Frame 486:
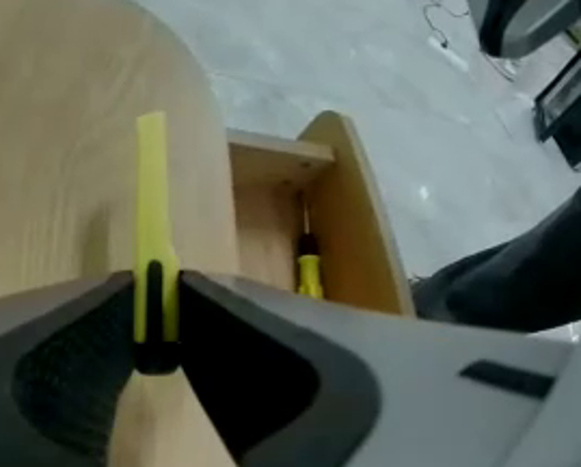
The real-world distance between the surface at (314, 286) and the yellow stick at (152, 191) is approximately 20 centimetres.
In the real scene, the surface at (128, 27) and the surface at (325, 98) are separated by 89 centimetres, point to point.
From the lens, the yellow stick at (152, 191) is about 12 centimetres away.
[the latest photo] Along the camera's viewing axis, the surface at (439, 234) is 100 centimetres out.
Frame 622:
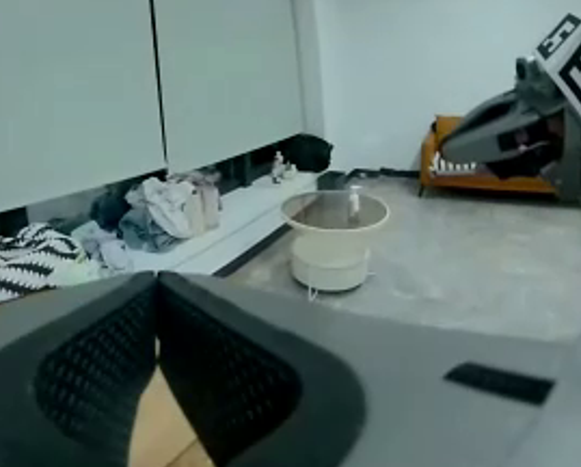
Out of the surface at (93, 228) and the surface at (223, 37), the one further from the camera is the surface at (223, 37).
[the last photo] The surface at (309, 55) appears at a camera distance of 280 centimetres.
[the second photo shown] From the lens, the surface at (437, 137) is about 346 centimetres away.
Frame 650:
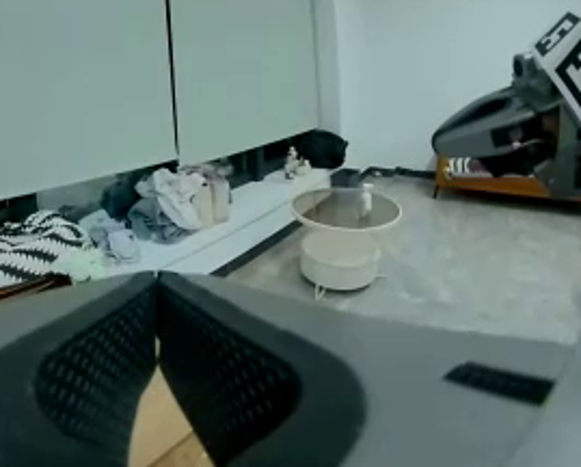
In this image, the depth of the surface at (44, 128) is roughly 101 centimetres.
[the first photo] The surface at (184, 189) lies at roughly 16 centimetres from the camera.
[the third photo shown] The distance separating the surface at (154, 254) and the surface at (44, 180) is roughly 63 centimetres.
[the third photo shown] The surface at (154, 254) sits 152 centimetres from the camera.
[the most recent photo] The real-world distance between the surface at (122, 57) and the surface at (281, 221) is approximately 161 centimetres.
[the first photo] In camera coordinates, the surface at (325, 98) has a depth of 101 centimetres.
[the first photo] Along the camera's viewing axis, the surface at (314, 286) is 30 centimetres out.
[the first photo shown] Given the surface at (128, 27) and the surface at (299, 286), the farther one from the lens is the surface at (299, 286).
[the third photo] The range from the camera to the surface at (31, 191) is 106 centimetres.
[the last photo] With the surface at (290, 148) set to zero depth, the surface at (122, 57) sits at -149 centimetres.
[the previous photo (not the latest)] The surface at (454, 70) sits 328 centimetres from the camera.
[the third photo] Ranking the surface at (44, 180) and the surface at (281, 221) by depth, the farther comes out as the surface at (281, 221).
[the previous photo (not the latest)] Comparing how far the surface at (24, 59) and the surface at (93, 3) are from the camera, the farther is the surface at (93, 3).
